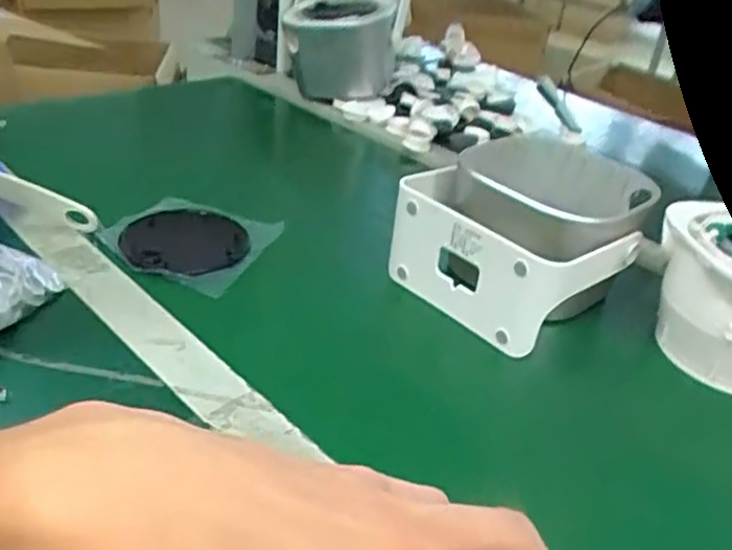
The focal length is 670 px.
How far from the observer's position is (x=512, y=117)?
887 millimetres

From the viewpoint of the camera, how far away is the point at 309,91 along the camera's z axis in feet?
2.892

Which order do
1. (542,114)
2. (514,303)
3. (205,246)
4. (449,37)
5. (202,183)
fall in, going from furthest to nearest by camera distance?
1. (202,183)
2. (449,37)
3. (542,114)
4. (205,246)
5. (514,303)

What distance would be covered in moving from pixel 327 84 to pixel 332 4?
0.136 m

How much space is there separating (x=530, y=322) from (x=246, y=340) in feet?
0.803

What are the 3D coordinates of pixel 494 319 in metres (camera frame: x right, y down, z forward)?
(0.094, 0.032, 0.486)

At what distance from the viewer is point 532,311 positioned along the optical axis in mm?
464

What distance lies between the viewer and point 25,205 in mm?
528

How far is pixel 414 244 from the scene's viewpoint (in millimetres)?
527

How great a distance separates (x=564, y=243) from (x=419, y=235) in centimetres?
11.3

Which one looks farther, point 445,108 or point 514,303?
point 445,108

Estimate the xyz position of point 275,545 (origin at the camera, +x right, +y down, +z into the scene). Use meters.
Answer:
(-0.021, 0.062, 0.153)

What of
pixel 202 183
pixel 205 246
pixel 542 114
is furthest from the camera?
pixel 202 183

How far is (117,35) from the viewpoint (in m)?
2.071

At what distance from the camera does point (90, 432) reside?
16.9cm

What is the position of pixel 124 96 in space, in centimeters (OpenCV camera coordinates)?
(-34.8, -25.7, 96.2)

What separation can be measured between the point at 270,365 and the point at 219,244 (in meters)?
0.117

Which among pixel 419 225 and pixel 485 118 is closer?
pixel 419 225

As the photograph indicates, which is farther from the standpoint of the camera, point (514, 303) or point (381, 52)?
point (381, 52)

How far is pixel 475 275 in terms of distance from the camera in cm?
48.8

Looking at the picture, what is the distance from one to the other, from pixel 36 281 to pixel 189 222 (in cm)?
16.5

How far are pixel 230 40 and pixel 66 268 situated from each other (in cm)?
69.6

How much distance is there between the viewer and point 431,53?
116.1cm
